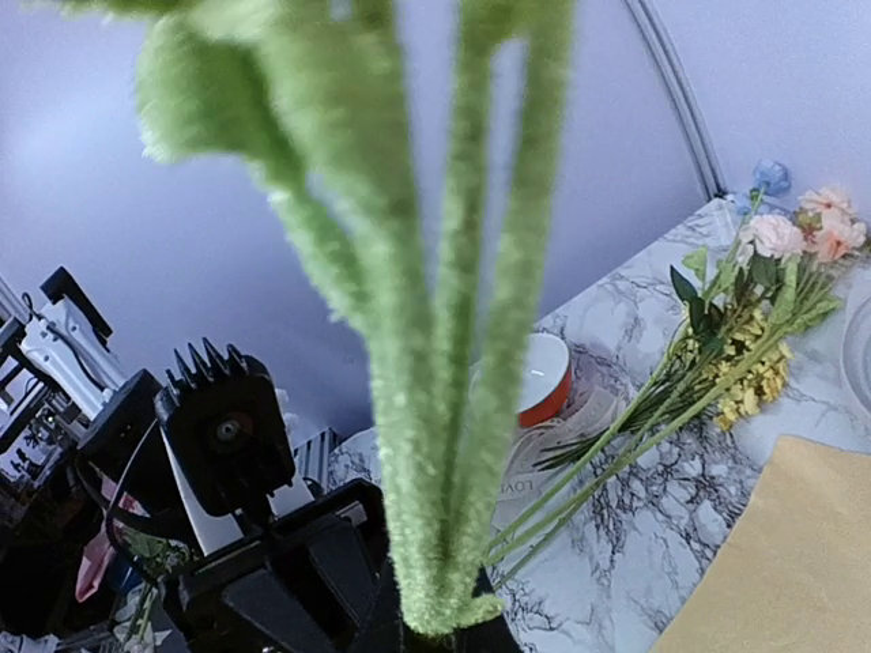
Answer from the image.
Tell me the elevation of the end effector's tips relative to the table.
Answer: around 27.2 cm
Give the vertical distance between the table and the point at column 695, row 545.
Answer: around 0.0 cm
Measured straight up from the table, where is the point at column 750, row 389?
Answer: around 2.0 cm
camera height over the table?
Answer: around 35.0 cm
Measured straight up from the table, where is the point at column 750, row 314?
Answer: around 4.3 cm
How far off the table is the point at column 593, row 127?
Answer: around 17.0 cm
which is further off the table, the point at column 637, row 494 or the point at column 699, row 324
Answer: the point at column 699, row 324
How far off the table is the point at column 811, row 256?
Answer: around 3.5 cm
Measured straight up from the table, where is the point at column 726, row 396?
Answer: around 1.9 cm
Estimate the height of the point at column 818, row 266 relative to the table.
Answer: around 2.7 cm
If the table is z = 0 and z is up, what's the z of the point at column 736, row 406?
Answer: around 1.8 cm
